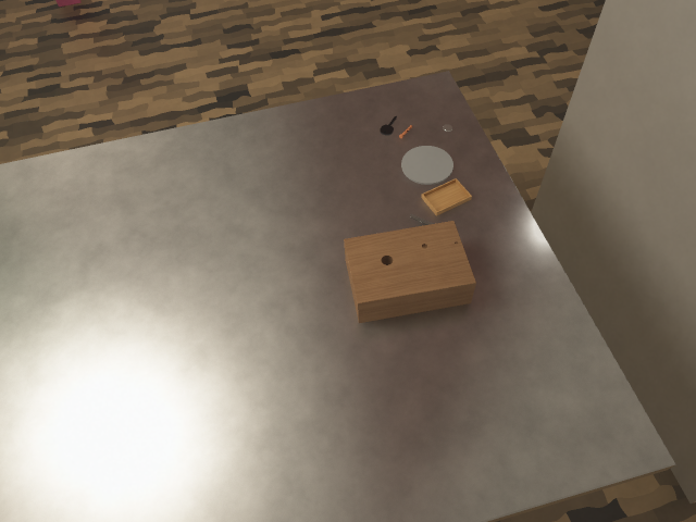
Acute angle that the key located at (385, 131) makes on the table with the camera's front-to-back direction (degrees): 33
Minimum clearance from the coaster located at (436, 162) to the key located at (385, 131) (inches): 2.3
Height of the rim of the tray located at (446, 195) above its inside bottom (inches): 0.3
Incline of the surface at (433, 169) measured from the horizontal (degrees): 0
